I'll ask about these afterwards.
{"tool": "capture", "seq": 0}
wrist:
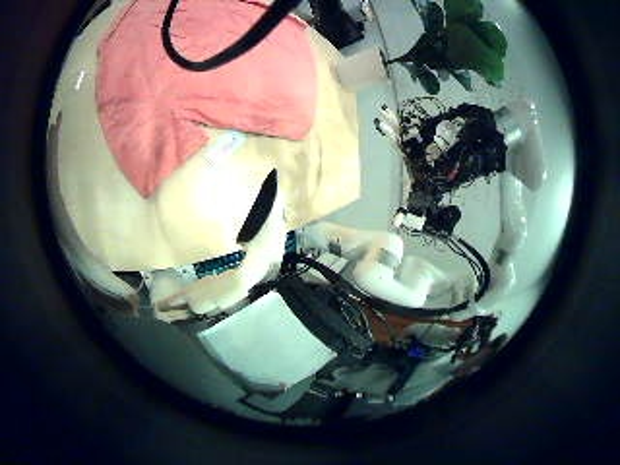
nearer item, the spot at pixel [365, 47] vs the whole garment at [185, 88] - the whole garment at [185, 88]
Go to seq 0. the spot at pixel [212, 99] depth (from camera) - 9.2in
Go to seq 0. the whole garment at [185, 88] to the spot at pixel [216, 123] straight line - 3.5in
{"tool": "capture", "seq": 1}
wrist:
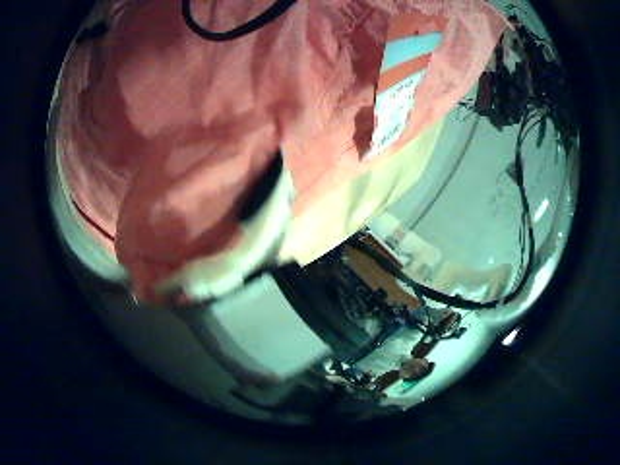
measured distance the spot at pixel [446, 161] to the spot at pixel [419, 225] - 26.9in
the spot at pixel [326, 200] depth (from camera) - 7.9in
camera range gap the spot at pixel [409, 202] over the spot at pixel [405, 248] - 30.3in
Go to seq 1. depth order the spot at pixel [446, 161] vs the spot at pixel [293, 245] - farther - the spot at pixel [446, 161]
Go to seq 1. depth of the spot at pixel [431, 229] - 39.2in
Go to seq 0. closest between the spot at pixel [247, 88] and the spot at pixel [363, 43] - the spot at pixel [247, 88]
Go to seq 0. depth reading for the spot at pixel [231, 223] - 10.6in
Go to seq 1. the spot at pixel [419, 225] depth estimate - 43.1in
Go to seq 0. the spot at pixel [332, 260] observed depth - 42.8in
